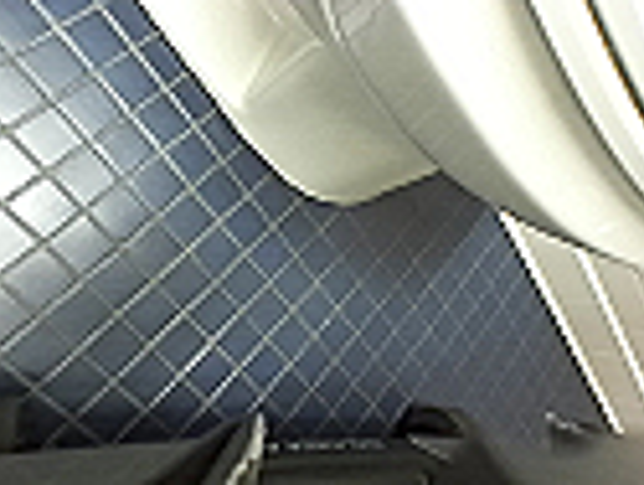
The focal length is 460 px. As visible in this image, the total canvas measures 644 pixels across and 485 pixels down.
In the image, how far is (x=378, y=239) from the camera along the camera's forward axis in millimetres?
703

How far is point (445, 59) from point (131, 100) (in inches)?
17.07

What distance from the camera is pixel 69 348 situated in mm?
490

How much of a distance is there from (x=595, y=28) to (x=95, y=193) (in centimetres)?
49.2

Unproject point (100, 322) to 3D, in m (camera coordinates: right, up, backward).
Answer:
(-0.246, -0.089, -0.508)

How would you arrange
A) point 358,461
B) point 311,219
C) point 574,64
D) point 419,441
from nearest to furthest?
point 574,64 < point 358,461 < point 419,441 < point 311,219

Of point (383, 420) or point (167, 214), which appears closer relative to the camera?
point (167, 214)

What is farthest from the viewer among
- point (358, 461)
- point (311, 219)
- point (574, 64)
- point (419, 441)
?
point (311, 219)

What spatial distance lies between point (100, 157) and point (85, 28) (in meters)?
0.147

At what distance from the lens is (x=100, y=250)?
515 mm

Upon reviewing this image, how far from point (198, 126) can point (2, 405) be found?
1.193ft

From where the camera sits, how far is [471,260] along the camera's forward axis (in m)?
0.819

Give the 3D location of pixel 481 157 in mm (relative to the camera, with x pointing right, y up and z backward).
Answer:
(92, 49, -266)

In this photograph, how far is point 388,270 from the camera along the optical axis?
0.713m

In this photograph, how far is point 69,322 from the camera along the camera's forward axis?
0.494 metres

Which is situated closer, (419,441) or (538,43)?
(538,43)

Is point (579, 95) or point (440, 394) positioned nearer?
point (579, 95)

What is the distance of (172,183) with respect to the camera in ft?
1.832

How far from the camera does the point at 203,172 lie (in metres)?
0.577

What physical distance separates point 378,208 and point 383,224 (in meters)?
0.026

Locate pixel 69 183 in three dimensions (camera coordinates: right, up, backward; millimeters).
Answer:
(-276, 65, -505)

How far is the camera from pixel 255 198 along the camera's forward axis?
0.604m
